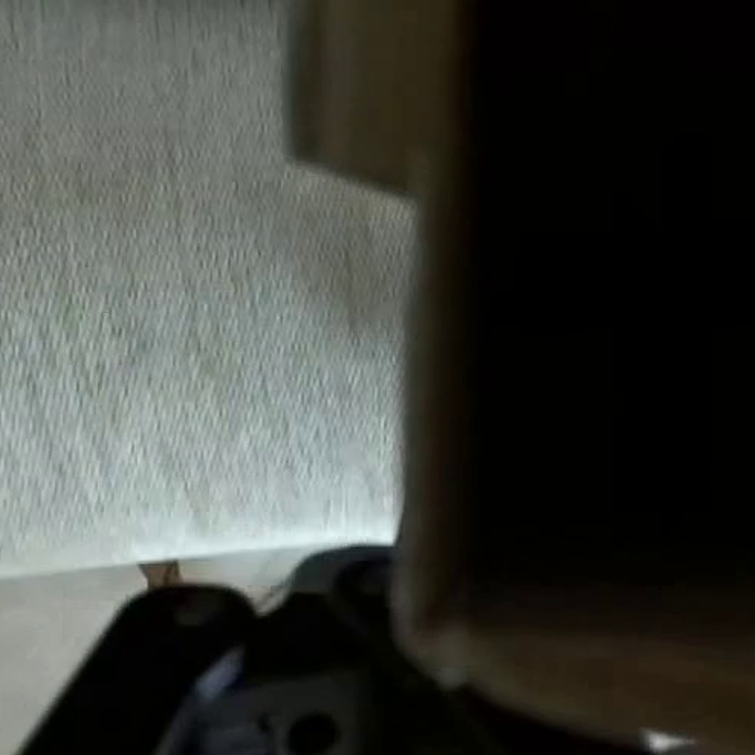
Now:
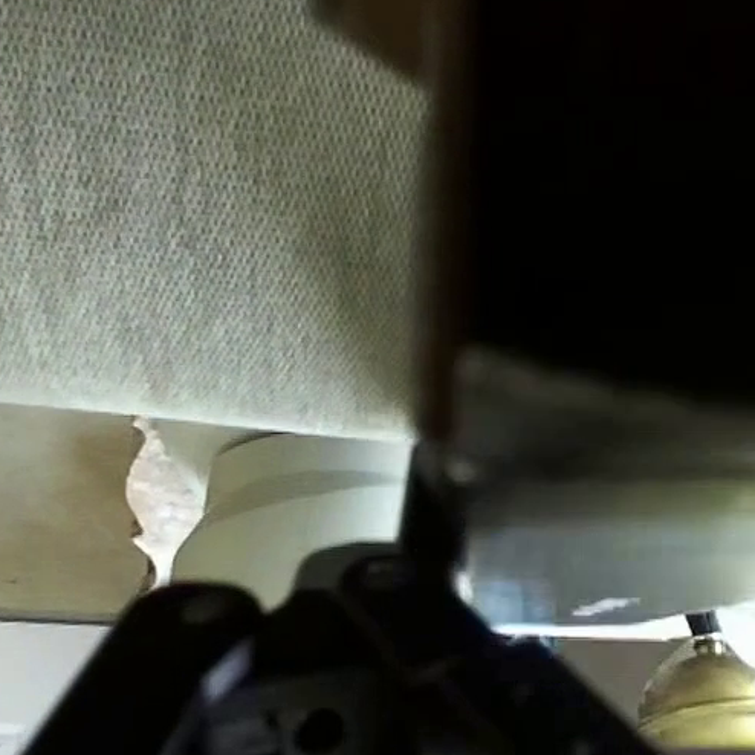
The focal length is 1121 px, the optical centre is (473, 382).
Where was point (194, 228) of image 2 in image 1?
[210, 353]
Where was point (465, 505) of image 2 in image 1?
moved
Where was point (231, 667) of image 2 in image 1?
on the gripper
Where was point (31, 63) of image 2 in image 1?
[61, 248]
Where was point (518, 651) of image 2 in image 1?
on the gripper
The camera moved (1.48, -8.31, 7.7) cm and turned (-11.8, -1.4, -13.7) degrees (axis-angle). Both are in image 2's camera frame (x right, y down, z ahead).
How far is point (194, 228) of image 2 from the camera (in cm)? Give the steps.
In image 1: (210, 353)
Lens distortion: small
Without the rotation = (210, 353) rotated by (11.8, 1.4, 13.7) degrees = (273, 60)
Disparity in y = 60 - 228 = -168 px
Pixels from centre = 60 - 382 = -322 px
Depth = (focal length * move down - pixels from centre * move ahead) / disparity = (1121 * (-8.31) - (-322) * 7.7) / (-168) = (-9315.51 - (-2479.4)) / (-168) = -6836.11 / (-168) = 40.7 cm
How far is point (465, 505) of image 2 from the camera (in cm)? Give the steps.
In image 1: it moved, so can't triangulate
Depth by eye ≈ 13.3 cm
